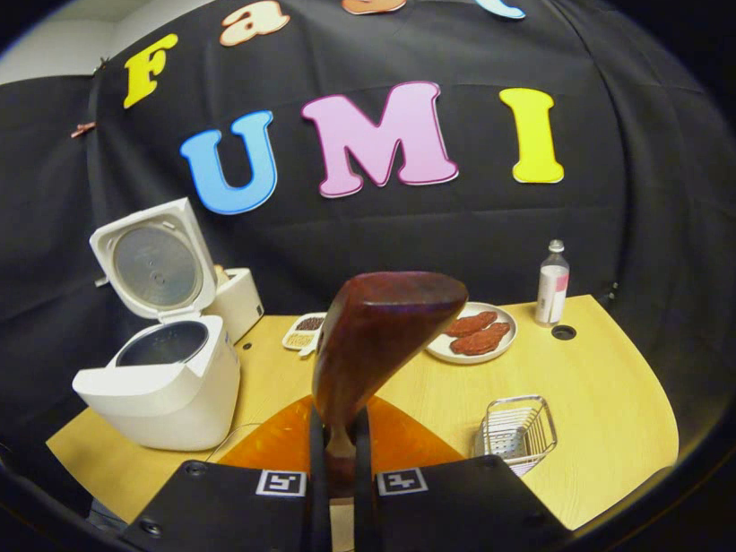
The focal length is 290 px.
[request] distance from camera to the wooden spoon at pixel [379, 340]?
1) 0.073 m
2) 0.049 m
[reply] 1
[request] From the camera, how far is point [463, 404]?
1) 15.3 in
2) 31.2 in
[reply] 1
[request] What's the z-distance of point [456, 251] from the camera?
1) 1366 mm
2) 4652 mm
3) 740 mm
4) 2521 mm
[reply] 3
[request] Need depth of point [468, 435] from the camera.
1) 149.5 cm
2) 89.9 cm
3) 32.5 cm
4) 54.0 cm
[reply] 3
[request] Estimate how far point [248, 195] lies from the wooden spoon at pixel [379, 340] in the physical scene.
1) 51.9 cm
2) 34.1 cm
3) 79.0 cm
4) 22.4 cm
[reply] 3
